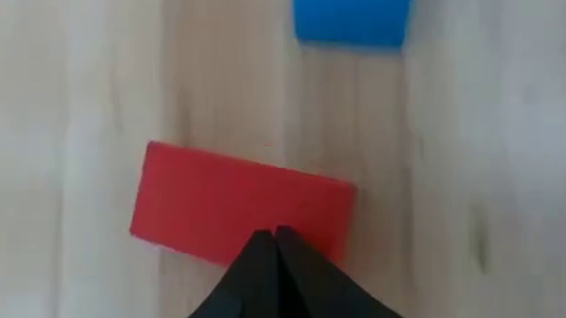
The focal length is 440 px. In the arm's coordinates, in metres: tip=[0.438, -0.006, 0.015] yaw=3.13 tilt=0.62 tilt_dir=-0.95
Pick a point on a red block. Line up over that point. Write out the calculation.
Red block: pixel (242, 205)
Going straight down, the gripper lands at: (287, 248)
Offset right in the picture ≈ -0.007 m
Offset up in the picture ≈ 0.012 m
Picture right, in the arm's axes = (cos(yaw), sin(yaw)) = (cos(3.13), sin(3.13)) = (-1.000, 0.012)
Picture up, in the arm's axes = (-sin(yaw), cos(yaw)) = (-0.012, -1.000)
Move = offset right * picture right + offset up * picture up = -0.007 * (-1.000, 0.012) + 0.012 * (-0.012, -1.000) = (0.007, -0.012) m
Target = tip + move = (0.438, -0.006) + (0.007, -0.012) = (0.445, -0.018) m
Distance to move = sqrt(0.007^2 + (-0.012)^2) = 0.014 m
Lined up already (within 0.02 m)? 0.014 < 0.02, so yes
